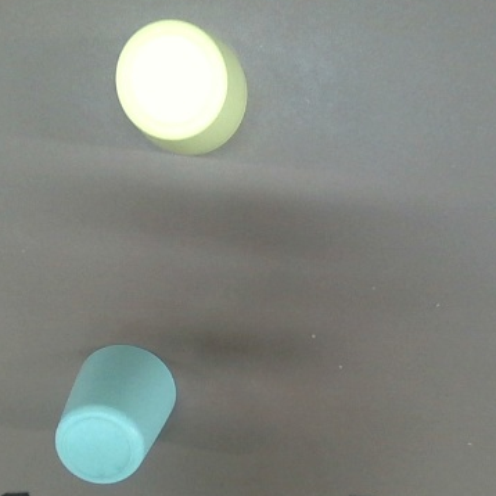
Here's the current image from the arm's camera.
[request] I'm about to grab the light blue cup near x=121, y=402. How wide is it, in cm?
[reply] 6.4 cm
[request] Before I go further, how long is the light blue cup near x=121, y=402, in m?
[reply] 0.099 m
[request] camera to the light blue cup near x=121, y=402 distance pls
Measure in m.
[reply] 0.337 m
